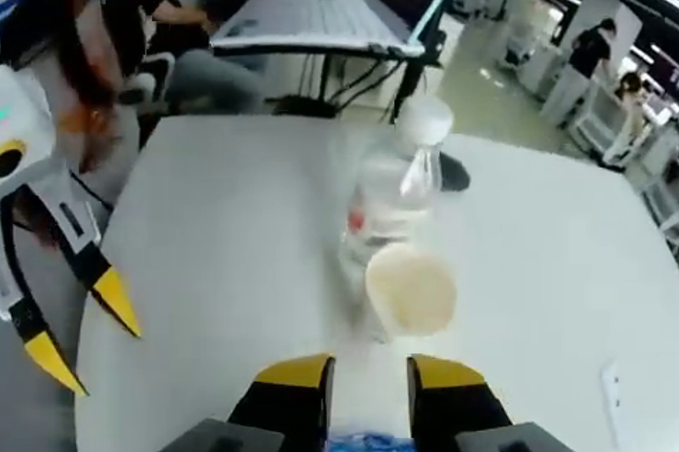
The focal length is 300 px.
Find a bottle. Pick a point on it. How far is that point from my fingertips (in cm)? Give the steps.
Where the fingertips would meet: pixel (387, 335), depth ≈ 12.8 cm
Bottle: pixel (397, 186), depth ≈ 18.8 cm
Forward = object depth − fingertip depth = 18.8 − 12.8 = 6.0 cm
Right of the fingertips ≈ 1.1 cm
Down from the fingertips ≈ -7.3 cm
Total distance = √(forward² + right² + down²) = √(6.0² + 1.1² + (-7.3)²) = 9.5 cm
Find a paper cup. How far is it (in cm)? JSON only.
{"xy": [410, 285], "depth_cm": 20.4}
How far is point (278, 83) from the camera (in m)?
1.592
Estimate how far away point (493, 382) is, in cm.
23.6
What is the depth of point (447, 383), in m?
0.079
